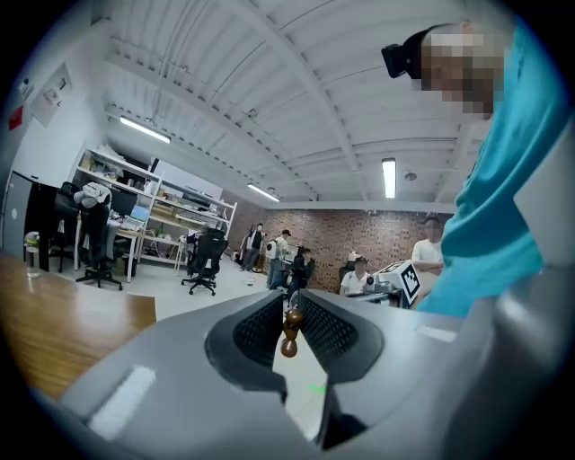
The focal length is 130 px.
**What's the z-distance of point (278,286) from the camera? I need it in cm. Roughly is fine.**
That's 261 centimetres.

